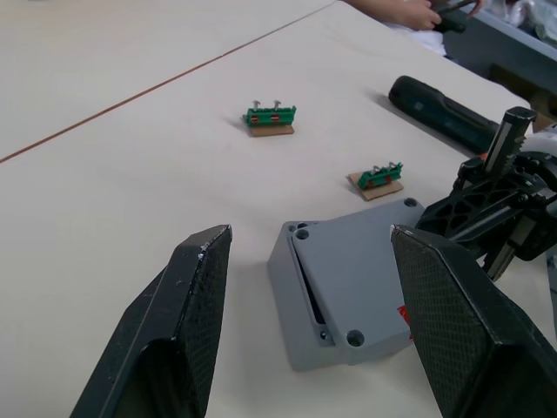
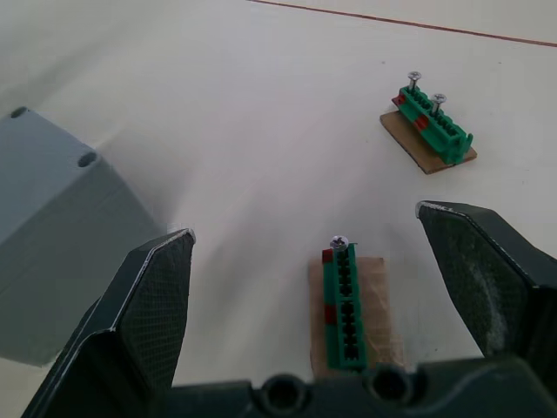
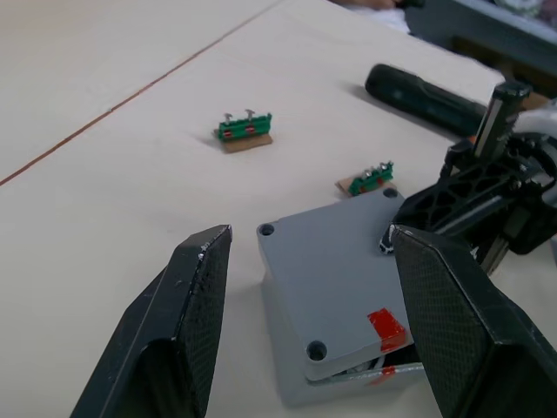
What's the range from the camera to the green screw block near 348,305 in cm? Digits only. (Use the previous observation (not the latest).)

11.4

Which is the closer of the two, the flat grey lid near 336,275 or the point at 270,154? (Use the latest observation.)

flat grey lid near 336,275

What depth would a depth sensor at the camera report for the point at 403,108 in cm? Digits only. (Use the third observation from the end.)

41.0

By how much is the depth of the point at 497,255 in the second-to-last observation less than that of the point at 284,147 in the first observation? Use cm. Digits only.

24.6

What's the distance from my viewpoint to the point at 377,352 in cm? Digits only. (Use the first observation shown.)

14.9

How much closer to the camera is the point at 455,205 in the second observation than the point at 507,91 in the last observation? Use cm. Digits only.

6.4

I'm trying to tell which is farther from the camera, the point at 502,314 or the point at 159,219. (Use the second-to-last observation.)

point at 159,219

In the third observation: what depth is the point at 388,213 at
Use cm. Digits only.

16.5

